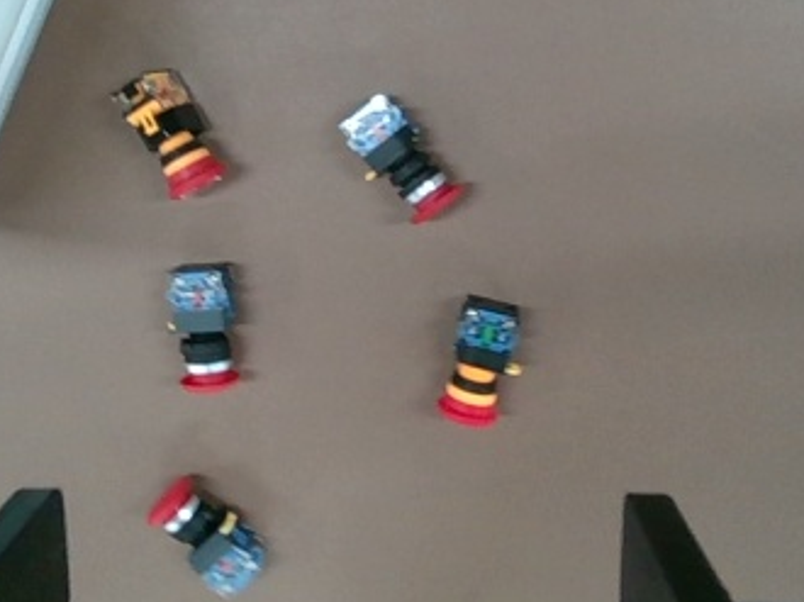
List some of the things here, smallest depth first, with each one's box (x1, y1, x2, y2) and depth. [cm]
small toy figure: [339, 95, 465, 224]; 55.9 cm
small toy figure: [112, 71, 227, 200]; 56.1 cm
small toy figure: [439, 295, 521, 429]; 57.1 cm
small toy figure: [166, 263, 239, 395]; 58.2 cm
small toy figure: [149, 475, 266, 597]; 61.3 cm

